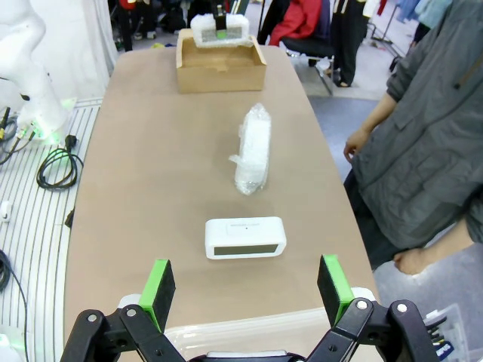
> how big is the bare clock lengthwise
I need it in centimeters. Tell me briefly.
Measured end to end, the bare clock is approximately 13.1 cm.
